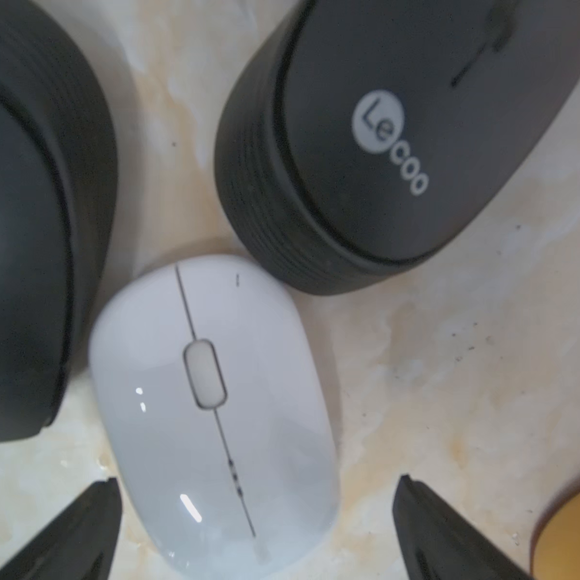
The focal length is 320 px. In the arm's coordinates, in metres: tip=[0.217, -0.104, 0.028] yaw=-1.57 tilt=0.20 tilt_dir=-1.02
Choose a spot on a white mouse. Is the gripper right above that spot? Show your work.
White mouse: at (209, 395)
Going straight down, the gripper lands at: (246, 488)
Offset right in the picture ≈ -0.009 m
Offset up in the picture ≈ 0.029 m
Picture right, in the arm's axes = (cos(yaw), sin(yaw)) = (cos(-1.57), sin(-1.57)) = (0.001, -1.000)
Picture up, in the arm's axes = (-sin(yaw), cos(yaw)) = (1.000, 0.001)
Move = offset right × picture right + offset up × picture up = -0.009 × (0.001, -1.000) + 0.029 × (1.000, 0.001) = (0.029, 0.009) m
New position = tip + move = (0.217, -0.104) + (0.029, 0.009) = (0.246, -0.095) m
Length of the move = √(0.029² + 0.009²) = 0.030 m
Lined up (within 0.02 m)? 0.030 ≥ 0.02, so no
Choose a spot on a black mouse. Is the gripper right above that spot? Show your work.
Black mouse: at (393, 103)
Going straight down, the gripper lands at: (246, 488)
Offset right in the picture ≈ 0.026 m
Offset up in the picture ≈ 0.092 m
Picture right, in the arm's axes = (cos(yaw), sin(yaw)) = (cos(-1.57), sin(-1.57)) = (0.001, -1.000)
Picture up, in the arm's axes = (-sin(yaw), cos(yaw)) = (1.000, 0.001)
Move = offset right × picture right + offset up × picture up = 0.026 × (0.001, -1.000) + 0.092 × (1.000, 0.001) = (0.092, -0.026) m
New position = tip + move = (0.217, -0.104) + (0.092, -0.026) = (0.309, -0.130) m
Length of the move = √(0.092² + (-0.026)²) = 0.096 m
Lined up (within 0.02 m)? 0.096 ≥ 0.02, so no
